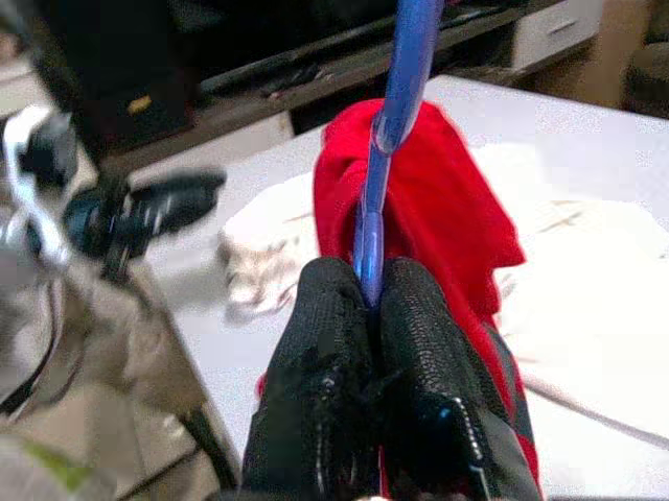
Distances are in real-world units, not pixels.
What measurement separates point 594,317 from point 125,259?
1.224 ft

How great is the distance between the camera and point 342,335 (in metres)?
0.064

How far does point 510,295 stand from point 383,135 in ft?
1.091

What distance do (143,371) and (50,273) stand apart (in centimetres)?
41.5

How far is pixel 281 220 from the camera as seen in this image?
21.41 inches

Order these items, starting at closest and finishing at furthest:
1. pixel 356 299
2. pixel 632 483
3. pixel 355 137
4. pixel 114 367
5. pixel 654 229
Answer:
pixel 356 299 < pixel 355 137 < pixel 632 483 < pixel 654 229 < pixel 114 367

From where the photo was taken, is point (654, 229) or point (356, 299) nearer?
point (356, 299)

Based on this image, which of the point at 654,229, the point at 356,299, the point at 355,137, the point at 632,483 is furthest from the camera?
the point at 654,229

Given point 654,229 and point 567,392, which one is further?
point 654,229

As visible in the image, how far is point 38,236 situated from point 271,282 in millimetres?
222

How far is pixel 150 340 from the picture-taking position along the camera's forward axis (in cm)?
63.6

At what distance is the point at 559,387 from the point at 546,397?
13mm

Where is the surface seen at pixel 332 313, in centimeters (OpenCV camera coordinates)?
(0.0, 1.1, 6.9)

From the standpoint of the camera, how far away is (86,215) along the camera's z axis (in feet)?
0.948

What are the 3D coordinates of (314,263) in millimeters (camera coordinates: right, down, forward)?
(-4, 4, 86)

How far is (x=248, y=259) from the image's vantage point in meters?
0.486

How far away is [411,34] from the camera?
0.064 m

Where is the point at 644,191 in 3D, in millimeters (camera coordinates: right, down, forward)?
(370, -65, 491)

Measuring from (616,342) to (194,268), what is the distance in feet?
1.453

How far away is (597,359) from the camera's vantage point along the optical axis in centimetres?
32.4

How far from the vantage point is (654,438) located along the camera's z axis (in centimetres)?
28.6

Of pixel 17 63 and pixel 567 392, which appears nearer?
pixel 567 392

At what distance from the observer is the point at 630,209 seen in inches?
17.88
